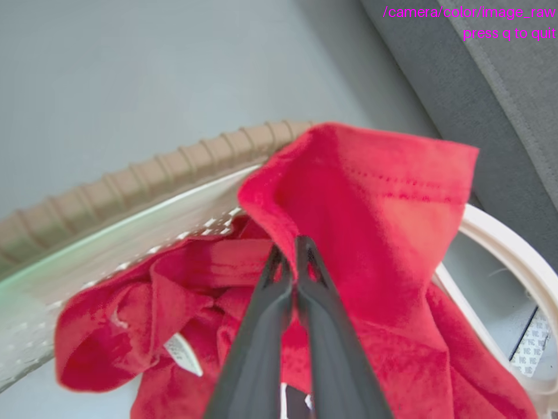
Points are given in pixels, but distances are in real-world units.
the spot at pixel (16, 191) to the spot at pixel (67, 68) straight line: 11cm
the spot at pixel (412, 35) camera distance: 27cm
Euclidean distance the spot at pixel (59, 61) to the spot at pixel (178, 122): 10cm
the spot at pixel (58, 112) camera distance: 22cm
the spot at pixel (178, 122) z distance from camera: 26cm
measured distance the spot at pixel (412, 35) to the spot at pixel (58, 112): 31cm
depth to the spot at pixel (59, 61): 23cm
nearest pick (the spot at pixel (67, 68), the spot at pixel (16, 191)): the spot at pixel (16, 191)
